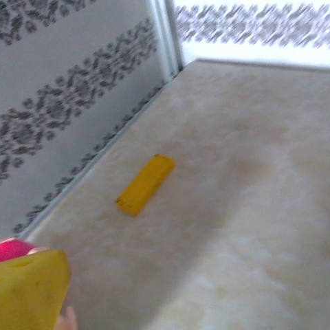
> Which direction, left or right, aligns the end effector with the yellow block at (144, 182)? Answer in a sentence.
For alignment with the yellow block at (144, 182), the direction of travel is left.
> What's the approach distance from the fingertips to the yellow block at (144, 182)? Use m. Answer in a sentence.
Projected onto the approach axis, the distance from the fingertips to the yellow block at (144, 182) comes to 0.232 meters.
